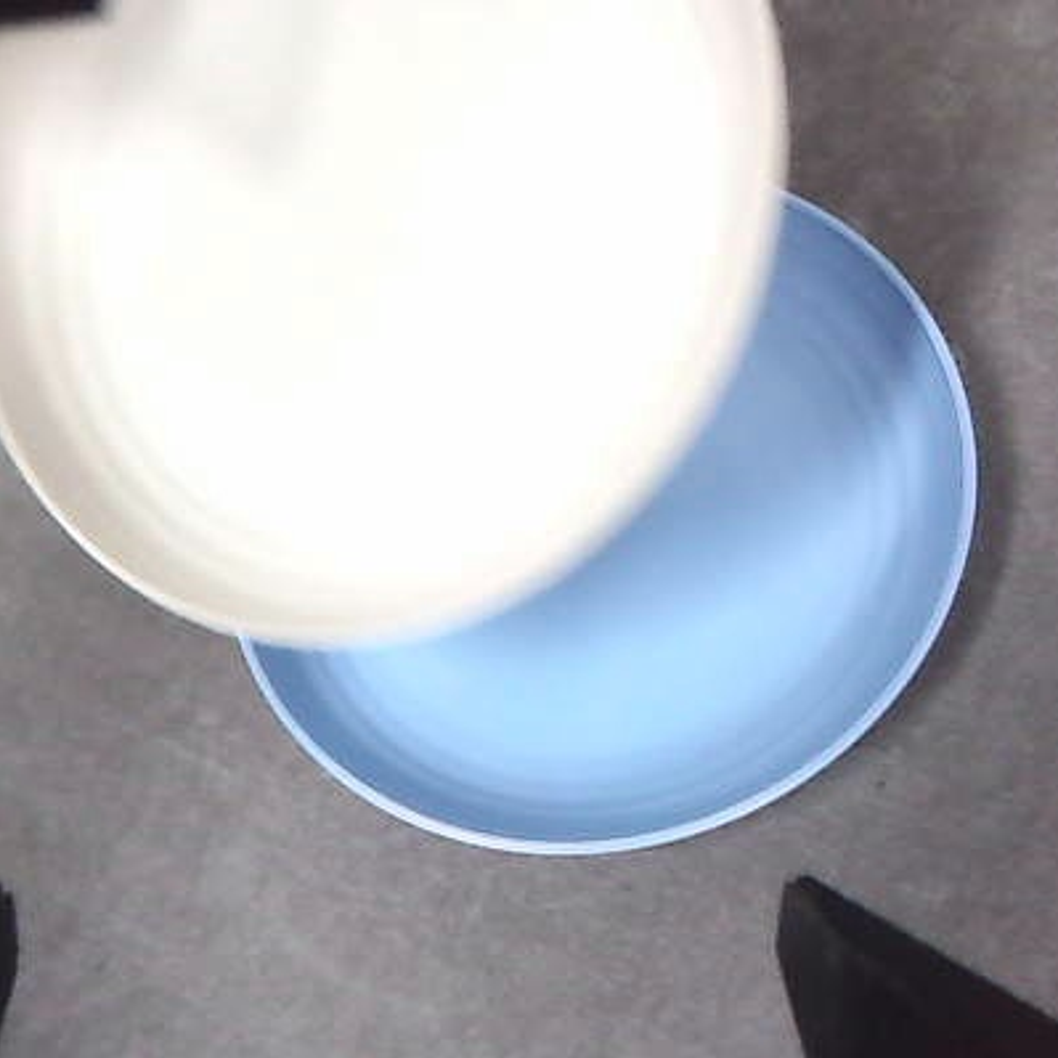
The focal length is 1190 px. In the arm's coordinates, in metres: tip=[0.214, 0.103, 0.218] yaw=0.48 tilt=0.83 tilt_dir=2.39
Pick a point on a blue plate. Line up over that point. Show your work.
Blue plate: at (722, 624)
Where the gripper would land: (670, 1051)
Error right in the picture ≈ 0.024 m
Error up in the picture ≈ 0.106 m
Picture right, in the arm's axes = (cos(yaw), sin(yaw)) = (cos(0.48), sin(0.48)) = (0.887, 0.462)
Picture up, in the arm's axes = (-sin(yaw), cos(yaw)) = (-0.462, 0.887)
Move = error right * picture right + error up * picture up = 0.024 * (0.887, 0.462) + 0.106 * (-0.462, 0.887) = (-0.028, 0.105) m
New position = tip + move = (0.214, 0.103) + (-0.028, 0.105) = (0.186, 0.208) m
Distance to move = sqrt((-0.028)^2 + 0.105^2) = 0.109 m
Lined up already (within 0.02 m)? 0.109 >= 0.02, so no
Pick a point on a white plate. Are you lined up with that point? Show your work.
White plate: at (364, 306)
Where the gripper would land: (670, 1051)
Error right in the picture ≈ -0.043 m
Error up in the picture ≈ 0.156 m
Picture right, in the arm's axes = (cos(yaw), sin(yaw)) = (cos(0.48), sin(0.48)) = (0.887, 0.462)
Picture up, in the arm's axes = (-sin(yaw), cos(yaw)) = (-0.462, 0.887)
Move = error right * picture right + error up * picture up = -0.043 * (0.887, 0.462) + 0.156 * (-0.462, 0.887) = (-0.110, 0.119) m
New position = tip + move = (0.214, 0.103) + (-0.110, 0.119) = (0.104, 0.222) m
Distance to move = sqrt((-0.110)^2 + 0.119^2) = 0.162 m
Lined up (within 0.02 m)? 0.162 >= 0.02, so no
